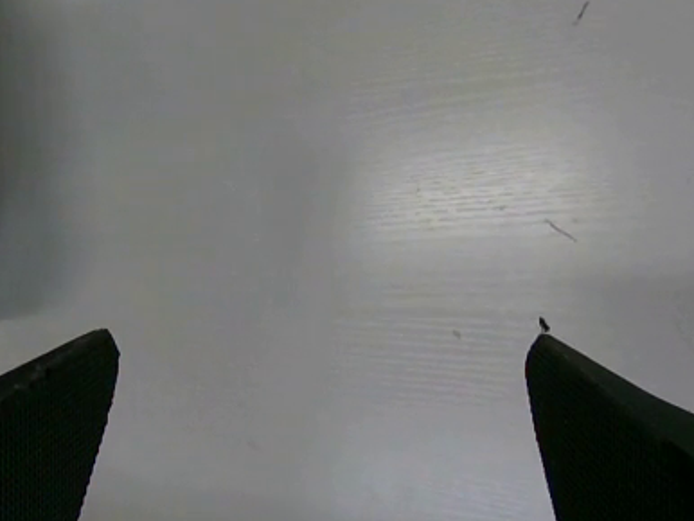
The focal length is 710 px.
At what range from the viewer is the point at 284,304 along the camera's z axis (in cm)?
39.9

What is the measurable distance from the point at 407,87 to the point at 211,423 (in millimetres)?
232

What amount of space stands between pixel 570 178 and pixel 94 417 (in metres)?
0.245

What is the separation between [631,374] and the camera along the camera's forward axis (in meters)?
0.313

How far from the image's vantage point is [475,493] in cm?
35.3

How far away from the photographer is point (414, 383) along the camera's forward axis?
364 millimetres

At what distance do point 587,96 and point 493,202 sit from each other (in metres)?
0.063

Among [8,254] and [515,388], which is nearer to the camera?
[515,388]

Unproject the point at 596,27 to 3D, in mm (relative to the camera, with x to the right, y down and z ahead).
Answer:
(109, -102, 308)

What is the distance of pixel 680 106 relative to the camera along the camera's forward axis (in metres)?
0.295

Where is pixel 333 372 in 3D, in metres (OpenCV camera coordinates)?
(-0.007, 0.061, 0.388)

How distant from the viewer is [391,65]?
0.356 metres

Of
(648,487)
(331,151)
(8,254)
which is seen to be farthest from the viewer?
(8,254)

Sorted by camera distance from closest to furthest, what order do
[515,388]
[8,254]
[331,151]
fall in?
[515,388] < [331,151] < [8,254]

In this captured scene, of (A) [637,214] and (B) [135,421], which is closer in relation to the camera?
(A) [637,214]

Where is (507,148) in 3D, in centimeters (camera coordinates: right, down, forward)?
(7.6, -5.3, 33.1)

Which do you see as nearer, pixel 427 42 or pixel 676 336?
pixel 676 336

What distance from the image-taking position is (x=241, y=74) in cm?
40.0

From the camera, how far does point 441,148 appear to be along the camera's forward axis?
1.138 ft

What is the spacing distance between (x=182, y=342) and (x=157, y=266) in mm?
50

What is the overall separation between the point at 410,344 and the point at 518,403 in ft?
0.201

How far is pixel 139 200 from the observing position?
17.56 inches

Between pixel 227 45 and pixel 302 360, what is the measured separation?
0.605 ft
